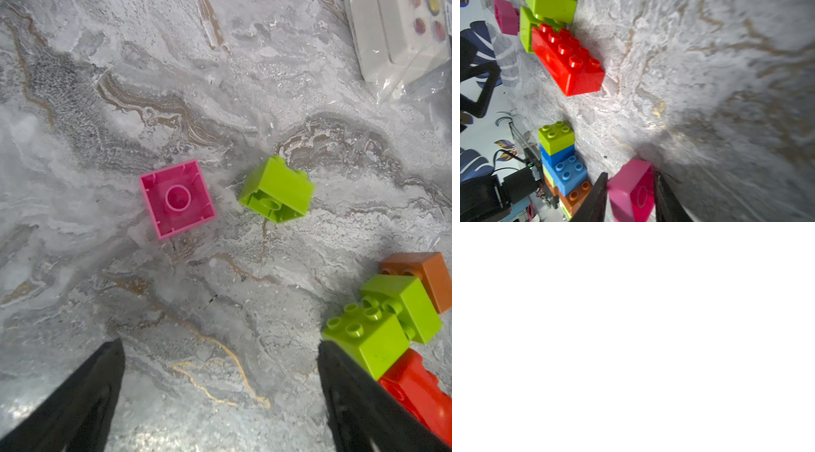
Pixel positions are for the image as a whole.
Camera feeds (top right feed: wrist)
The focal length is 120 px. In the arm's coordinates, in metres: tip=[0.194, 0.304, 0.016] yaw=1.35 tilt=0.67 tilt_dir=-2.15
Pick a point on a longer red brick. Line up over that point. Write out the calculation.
Longer red brick: pixel (567, 59)
Going straight down, the gripper lands at: (632, 179)
Gap right in the picture ≈ -0.047 m
Gap up in the picture ≈ 0.082 m
Picture right, in the arm's axes = (cos(yaw), sin(yaw)) = (cos(1.35), sin(1.35)) = (0.219, 0.976)
Picture up, in the arm's axes = (-sin(yaw), cos(yaw)) = (-0.976, 0.219)
Move = gap right × picture right + gap up × picture up = -0.047 × (0.219, 0.976) + 0.082 × (-0.976, 0.219) = (-0.090, -0.028) m
New position = tip + move = (0.194, 0.304) + (-0.090, -0.028) = (0.104, 0.276) m
Length of the move = √((-0.090)² + (-0.028)²) = 0.094 m
Already lined up (within 0.02 m)? 0.094 ≥ 0.02, so no
